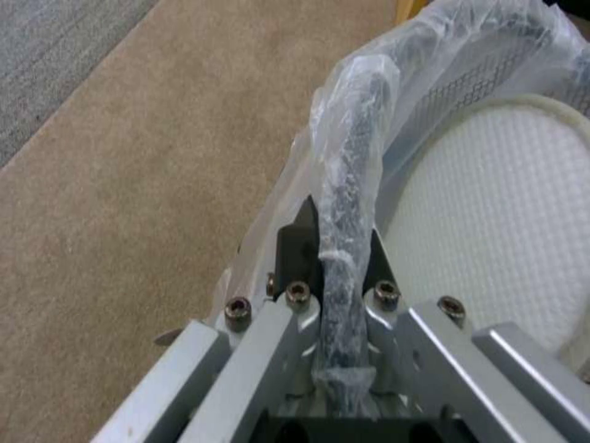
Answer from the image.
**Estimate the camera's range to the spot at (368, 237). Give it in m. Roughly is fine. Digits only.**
0.10

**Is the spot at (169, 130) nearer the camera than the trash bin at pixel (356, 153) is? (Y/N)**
N.

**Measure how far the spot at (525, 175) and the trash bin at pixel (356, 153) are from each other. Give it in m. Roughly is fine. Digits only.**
0.09

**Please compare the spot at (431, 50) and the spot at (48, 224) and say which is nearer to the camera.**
spot at (431, 50)

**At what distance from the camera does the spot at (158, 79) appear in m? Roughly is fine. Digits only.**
0.55

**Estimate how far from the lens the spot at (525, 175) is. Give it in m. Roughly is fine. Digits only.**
0.13

